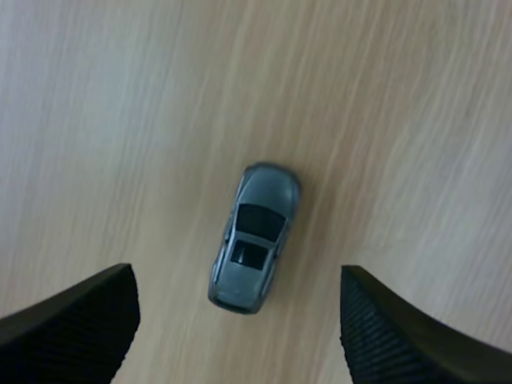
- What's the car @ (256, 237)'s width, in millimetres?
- 26 mm.
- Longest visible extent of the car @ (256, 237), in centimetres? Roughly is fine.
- 7 cm.
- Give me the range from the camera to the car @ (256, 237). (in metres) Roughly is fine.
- 0.16 m.
